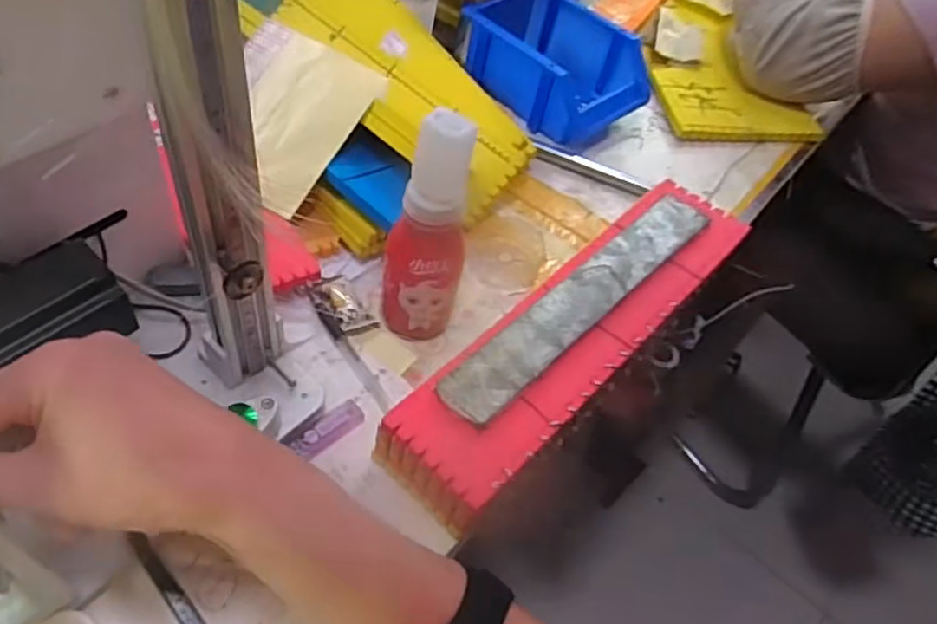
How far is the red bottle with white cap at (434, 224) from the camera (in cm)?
46.7
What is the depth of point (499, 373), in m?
0.470
